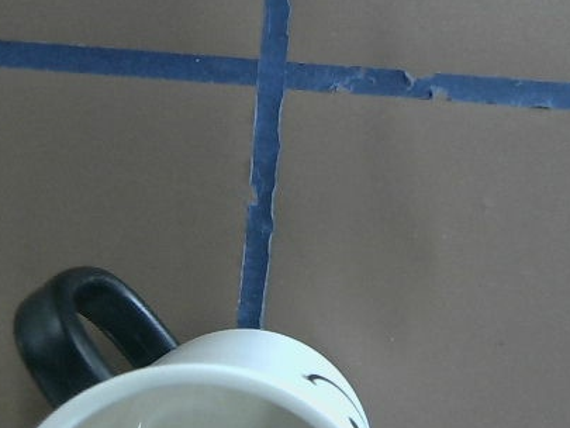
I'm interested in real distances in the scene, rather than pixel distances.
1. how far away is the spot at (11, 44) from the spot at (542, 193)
197 millimetres.
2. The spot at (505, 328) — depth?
227 millimetres.
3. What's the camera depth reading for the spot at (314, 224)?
232 millimetres.
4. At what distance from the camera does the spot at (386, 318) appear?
230 millimetres.
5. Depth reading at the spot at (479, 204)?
228 millimetres.
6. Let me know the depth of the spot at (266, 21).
234 millimetres.
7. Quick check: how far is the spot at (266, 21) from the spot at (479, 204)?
101 millimetres.
